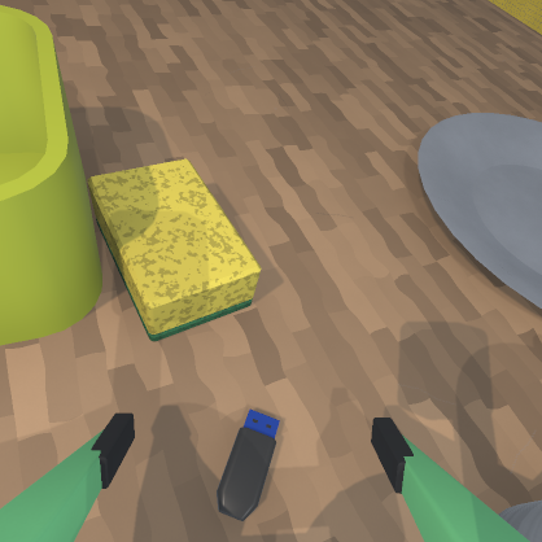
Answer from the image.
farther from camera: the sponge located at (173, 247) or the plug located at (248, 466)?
The sponge
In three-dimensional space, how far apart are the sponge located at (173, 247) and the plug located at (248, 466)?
101 mm
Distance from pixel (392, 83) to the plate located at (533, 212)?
192 mm
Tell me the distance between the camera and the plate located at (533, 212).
310 mm
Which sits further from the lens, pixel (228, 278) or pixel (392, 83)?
Pixel (392, 83)
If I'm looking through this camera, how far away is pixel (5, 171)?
230 mm
